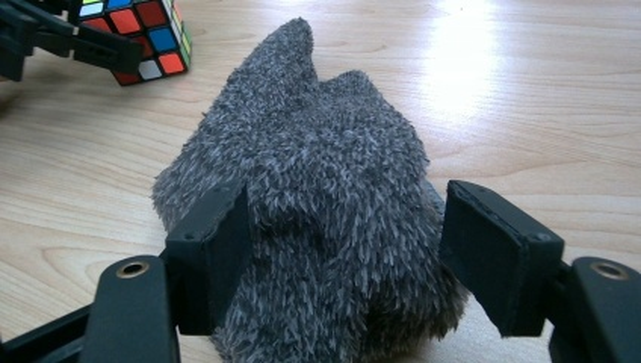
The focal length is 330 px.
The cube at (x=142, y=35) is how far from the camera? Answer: It's roughly 0.233 m from the lens.
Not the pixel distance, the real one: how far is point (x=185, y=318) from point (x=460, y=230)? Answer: Around 0.071 m, point to point.
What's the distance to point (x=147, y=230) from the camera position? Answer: Approximately 0.174 m.
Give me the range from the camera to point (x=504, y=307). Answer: That's 0.072 m.
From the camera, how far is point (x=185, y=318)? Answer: About 0.070 m from the camera.
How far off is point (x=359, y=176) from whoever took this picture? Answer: The camera is 0.104 m from point (x=359, y=176).
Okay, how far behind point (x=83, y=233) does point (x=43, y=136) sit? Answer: Point (x=43, y=136) sits 0.053 m further back.
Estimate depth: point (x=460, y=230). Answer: It's 0.088 m away.
